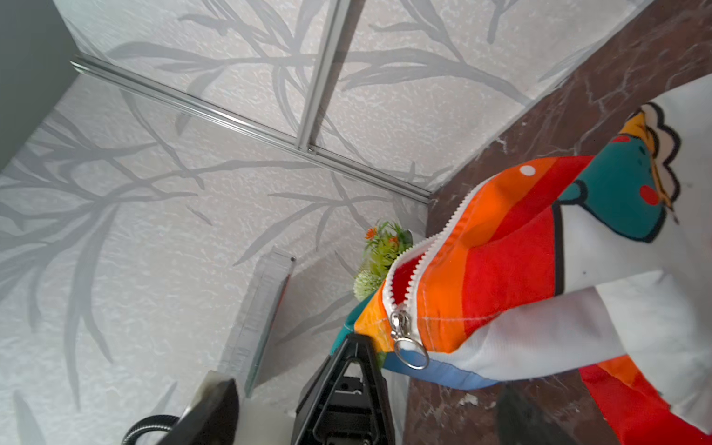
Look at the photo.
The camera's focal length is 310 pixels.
Q: What distance is point (643, 232) from the camera at?
(a) 12 centimetres (b) 22 centimetres (c) 7 centimetres (d) 40 centimetres
A: a
Q: Distance from camera to point (133, 165): does it exceed 40 centimetres?
(a) Yes (b) No
A: a
Q: I'd like to know the distance between point (240, 160) and point (292, 208).
(a) 9 centimetres (b) 4 centimetres (c) 18 centimetres
A: c
Q: Looking at this photo, is point (347, 432) or point (240, 160) farther from where the picture was taken?
(a) point (347, 432) (b) point (240, 160)
A: b
Q: How far from the camera would you say point (322, 290) is?
(a) 79 centimetres (b) 54 centimetres
A: a
Q: Work out how far point (119, 133) is from the camera's viewpoint.
(a) 39 centimetres (b) 76 centimetres
A: b
